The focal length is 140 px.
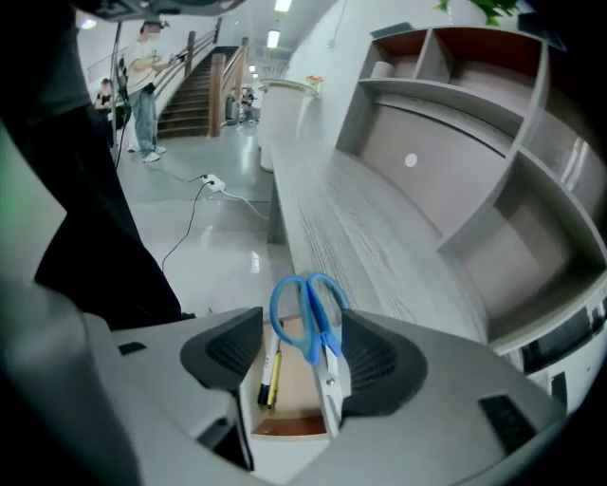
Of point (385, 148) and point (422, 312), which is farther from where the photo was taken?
point (385, 148)

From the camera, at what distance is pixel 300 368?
18.8 cm

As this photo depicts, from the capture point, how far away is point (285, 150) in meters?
0.40

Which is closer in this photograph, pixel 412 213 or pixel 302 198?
pixel 302 198

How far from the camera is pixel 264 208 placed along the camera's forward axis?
925mm

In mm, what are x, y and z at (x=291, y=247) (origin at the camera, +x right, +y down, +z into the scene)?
(-11, 8, 160)

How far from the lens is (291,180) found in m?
0.27

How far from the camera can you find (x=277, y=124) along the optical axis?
95.3cm

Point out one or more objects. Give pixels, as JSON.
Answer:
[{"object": "open drawer", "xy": [284, 423]}, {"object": "yellow pencil", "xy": [274, 383]}]

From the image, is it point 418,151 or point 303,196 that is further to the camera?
point 418,151

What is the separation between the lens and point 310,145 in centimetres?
53.2

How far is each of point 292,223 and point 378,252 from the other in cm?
12.9

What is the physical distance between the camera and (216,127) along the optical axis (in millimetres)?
1693

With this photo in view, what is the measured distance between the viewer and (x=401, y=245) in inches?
8.55

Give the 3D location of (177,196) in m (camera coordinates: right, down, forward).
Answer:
(-0.807, -0.280, 0.741)

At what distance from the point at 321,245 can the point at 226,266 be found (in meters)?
0.87

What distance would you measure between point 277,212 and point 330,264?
0.72 metres

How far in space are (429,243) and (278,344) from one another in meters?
0.37
